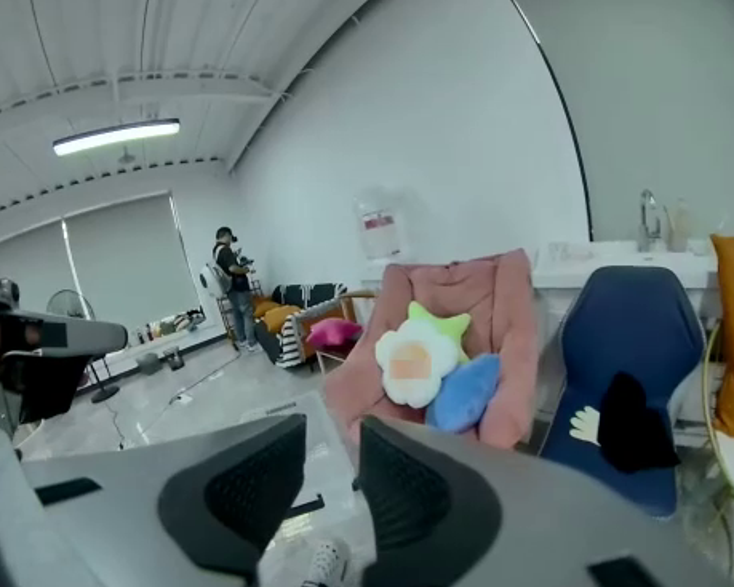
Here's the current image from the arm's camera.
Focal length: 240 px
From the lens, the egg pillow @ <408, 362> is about 2.6 ft away.
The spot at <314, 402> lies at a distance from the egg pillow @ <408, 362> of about 2.2 ft.
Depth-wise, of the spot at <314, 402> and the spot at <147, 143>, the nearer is the spot at <314, 402>.
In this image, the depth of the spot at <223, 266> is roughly 8.1 ft.
